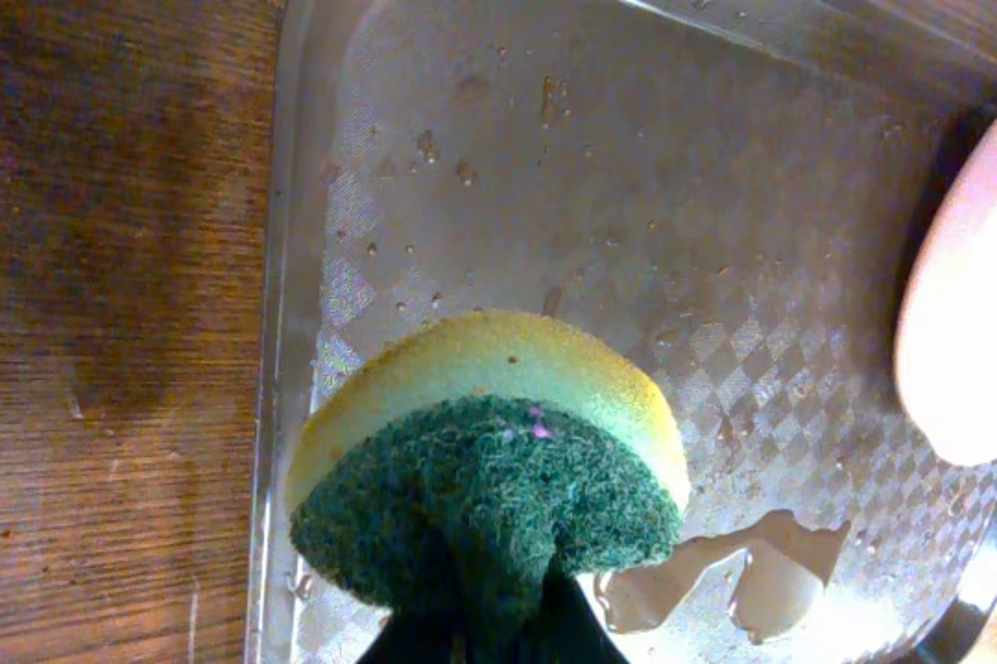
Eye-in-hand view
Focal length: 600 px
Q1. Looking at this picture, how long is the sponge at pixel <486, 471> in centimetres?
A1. 5.7

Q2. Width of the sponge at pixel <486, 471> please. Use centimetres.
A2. 3.9

